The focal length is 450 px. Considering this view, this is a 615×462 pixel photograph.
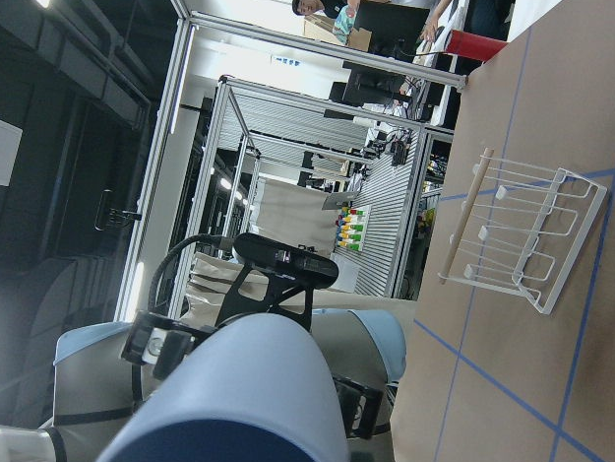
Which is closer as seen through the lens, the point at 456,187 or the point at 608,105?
the point at 608,105

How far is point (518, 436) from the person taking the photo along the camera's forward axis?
784 millimetres

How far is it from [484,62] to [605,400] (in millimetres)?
1083

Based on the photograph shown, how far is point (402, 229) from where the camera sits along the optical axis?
2.134 m

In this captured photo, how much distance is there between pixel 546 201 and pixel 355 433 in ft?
2.492

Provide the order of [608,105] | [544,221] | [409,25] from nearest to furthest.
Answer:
[608,105] → [544,221] → [409,25]

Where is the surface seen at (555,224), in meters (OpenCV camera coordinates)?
(0.438, -0.012, 0.803)

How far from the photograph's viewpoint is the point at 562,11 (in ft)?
3.076

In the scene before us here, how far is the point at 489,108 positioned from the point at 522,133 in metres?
0.246

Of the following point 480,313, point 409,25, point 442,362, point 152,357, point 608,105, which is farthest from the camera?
point 409,25

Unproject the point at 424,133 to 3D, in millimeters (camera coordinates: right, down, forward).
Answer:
(535, -446, 2077)

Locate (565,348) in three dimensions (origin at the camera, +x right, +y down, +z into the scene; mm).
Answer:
(403, 183, 711)

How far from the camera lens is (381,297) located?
2.072 meters

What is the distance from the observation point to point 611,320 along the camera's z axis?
62.8 cm

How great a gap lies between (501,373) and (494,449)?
0.454 ft

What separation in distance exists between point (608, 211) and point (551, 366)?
0.262m

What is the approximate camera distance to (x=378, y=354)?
40.5 cm

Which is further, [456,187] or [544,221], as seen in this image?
[456,187]

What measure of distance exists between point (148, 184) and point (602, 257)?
1.231 m

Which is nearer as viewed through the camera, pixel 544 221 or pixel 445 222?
pixel 544 221

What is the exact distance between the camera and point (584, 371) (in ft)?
2.161

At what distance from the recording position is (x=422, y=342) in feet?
4.454

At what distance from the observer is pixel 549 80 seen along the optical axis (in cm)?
93.3
